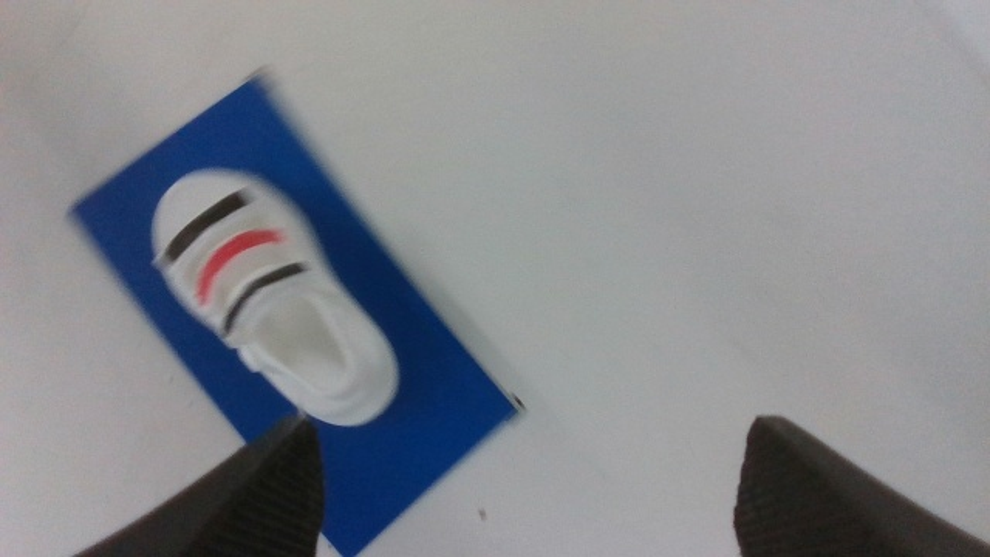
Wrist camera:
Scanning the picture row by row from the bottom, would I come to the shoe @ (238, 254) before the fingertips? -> no
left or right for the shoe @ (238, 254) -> left
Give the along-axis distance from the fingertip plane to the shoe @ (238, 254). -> about 15.8 cm
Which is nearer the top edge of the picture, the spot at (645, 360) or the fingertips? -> the spot at (645, 360)
